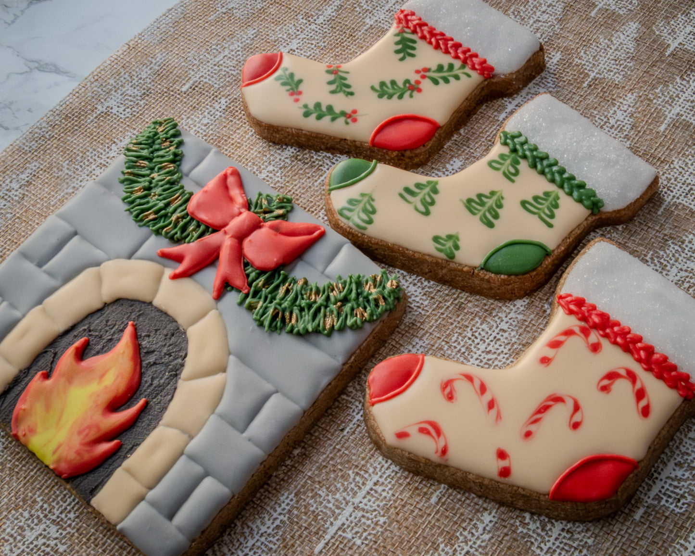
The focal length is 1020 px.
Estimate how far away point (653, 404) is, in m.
0.26
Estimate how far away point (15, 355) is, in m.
0.27
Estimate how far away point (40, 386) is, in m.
0.27
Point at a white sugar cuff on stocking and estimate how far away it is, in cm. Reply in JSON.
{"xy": [584, 150], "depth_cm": 28.9}
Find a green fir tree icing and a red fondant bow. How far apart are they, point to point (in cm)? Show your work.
Green fir tree icing: pixel (265, 287), depth ≈ 27.5 cm
Red fondant bow: pixel (236, 235), depth ≈ 27.9 cm
Gap in the image plane ≈ 1.6 cm
Depth gap = 27.9 - 27.5 = 0.4 cm
Distance = sqrt(gap in the image plane^2 + depth gap^2) = sqrt(1.6^2 + 0.4^2) = 1.6 cm
